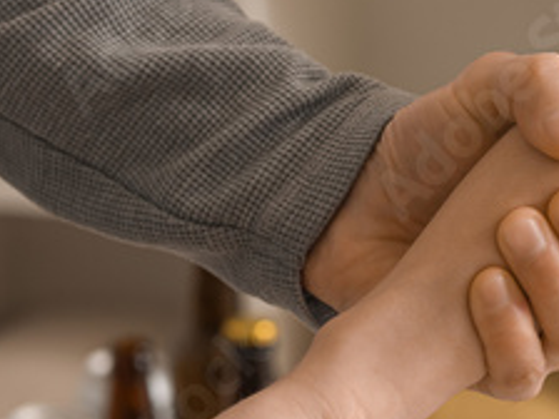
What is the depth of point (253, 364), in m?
1.440
